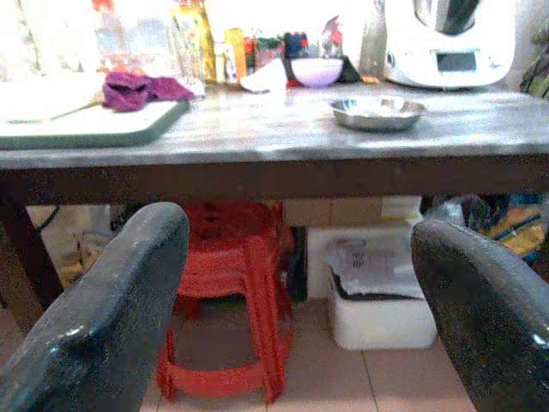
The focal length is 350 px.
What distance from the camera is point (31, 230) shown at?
2.079 feet

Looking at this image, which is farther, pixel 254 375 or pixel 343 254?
pixel 343 254

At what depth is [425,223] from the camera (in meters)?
0.097

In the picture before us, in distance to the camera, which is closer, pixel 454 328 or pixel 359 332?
pixel 454 328

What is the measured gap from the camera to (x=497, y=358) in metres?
0.065

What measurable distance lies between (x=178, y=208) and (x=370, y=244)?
1019 mm

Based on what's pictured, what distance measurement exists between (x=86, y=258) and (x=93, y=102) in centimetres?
54.4

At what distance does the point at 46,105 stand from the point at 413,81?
2.521ft

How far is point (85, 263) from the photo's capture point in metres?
1.049

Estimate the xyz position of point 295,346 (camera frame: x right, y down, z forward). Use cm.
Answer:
(5.4, 43.3, 107.2)

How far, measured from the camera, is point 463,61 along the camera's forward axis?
824 mm

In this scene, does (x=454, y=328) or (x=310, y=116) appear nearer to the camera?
(x=454, y=328)

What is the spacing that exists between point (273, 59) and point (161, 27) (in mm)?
350

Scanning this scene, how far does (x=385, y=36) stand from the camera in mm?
994

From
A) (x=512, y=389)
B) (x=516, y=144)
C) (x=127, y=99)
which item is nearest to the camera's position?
(x=512, y=389)

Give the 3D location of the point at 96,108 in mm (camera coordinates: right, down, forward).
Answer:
(-344, -185, 655)

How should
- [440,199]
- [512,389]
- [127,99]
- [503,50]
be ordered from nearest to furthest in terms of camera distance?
[512,389] < [127,99] < [503,50] < [440,199]

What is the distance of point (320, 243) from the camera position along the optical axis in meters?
1.118

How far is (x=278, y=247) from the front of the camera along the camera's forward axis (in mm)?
830

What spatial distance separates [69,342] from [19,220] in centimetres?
69.4

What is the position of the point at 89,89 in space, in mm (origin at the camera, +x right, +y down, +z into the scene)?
(-364, -226, 667)

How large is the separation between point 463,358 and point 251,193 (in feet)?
1.510

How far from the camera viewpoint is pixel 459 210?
1118 mm
